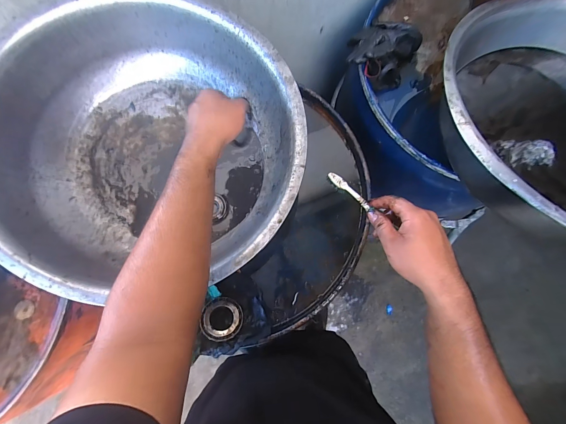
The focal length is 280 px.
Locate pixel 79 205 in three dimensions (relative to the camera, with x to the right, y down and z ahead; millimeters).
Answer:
(-386, -12, 529)

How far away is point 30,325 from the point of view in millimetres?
501

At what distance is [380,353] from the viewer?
1.296 meters

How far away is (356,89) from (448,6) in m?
0.343

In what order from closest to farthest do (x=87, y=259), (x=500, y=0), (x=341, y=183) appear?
1. (x=341, y=183)
2. (x=87, y=259)
3. (x=500, y=0)

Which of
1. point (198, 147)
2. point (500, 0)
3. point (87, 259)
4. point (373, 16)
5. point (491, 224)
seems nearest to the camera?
point (198, 147)

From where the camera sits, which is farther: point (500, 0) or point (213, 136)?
point (500, 0)

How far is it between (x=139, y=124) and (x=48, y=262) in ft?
1.032

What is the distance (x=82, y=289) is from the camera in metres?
0.380

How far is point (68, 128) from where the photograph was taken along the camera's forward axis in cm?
55.0

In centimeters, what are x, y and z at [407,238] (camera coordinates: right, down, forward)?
(15.0, 3.3, 33.8)

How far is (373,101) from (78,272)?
23.95 inches

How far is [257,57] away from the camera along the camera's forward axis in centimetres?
48.6

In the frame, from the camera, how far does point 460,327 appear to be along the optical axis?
30.7 cm

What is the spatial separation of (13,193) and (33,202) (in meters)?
0.032

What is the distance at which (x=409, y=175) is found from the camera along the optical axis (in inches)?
25.68

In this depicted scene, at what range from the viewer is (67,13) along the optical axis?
459 millimetres

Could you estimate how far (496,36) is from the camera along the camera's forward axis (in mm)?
550

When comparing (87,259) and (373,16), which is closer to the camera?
(87,259)

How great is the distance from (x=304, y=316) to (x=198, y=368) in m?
1.007

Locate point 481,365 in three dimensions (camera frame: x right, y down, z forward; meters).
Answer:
(0.218, 0.168, 0.306)

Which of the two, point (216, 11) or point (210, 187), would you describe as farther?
point (216, 11)

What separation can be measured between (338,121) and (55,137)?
21.82 inches
